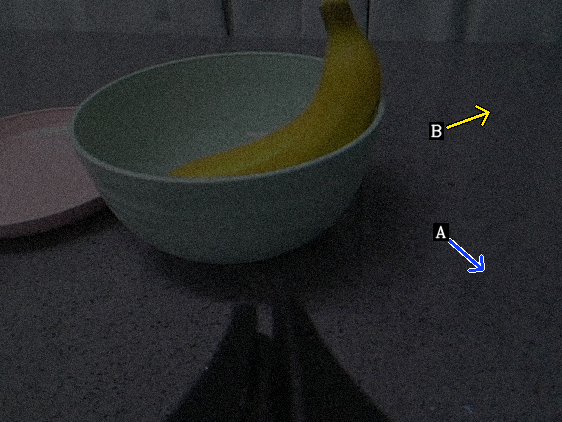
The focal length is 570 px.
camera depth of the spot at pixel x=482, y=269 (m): 0.36
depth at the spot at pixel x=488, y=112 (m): 0.55
